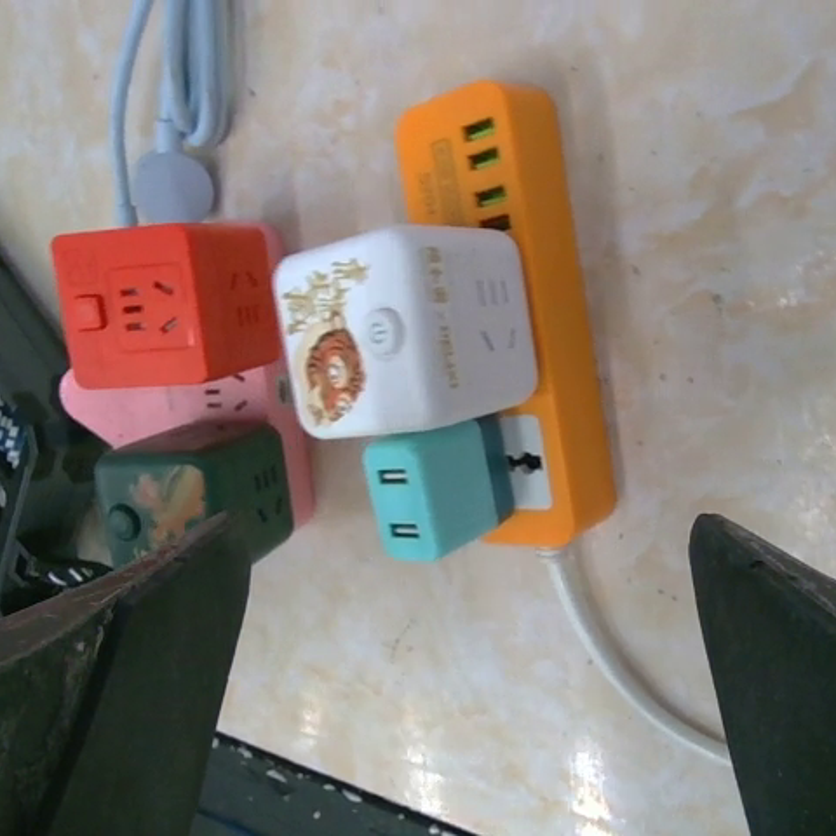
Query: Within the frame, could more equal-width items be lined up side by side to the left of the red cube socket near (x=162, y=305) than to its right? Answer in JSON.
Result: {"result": "no"}
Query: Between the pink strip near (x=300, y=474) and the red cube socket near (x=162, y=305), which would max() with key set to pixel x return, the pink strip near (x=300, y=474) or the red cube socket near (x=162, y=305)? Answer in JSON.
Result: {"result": "the pink strip"}
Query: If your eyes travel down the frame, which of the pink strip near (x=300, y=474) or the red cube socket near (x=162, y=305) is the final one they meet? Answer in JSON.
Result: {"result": "the pink strip"}
